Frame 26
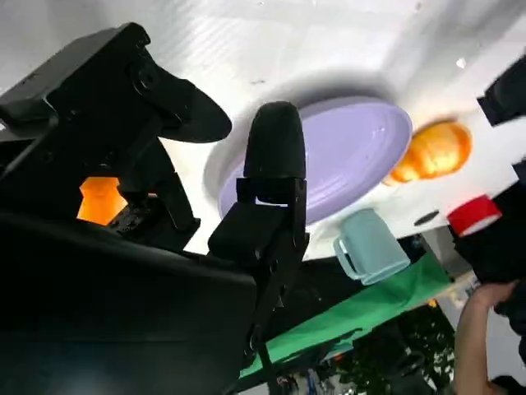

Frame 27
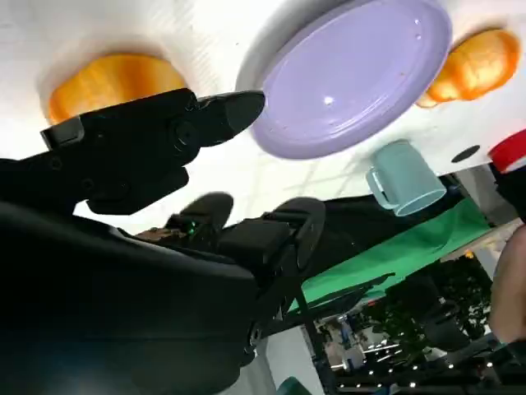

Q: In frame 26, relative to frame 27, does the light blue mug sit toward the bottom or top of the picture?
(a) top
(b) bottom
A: b
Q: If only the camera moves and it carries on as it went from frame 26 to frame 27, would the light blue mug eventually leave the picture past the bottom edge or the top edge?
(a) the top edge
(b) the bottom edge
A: a
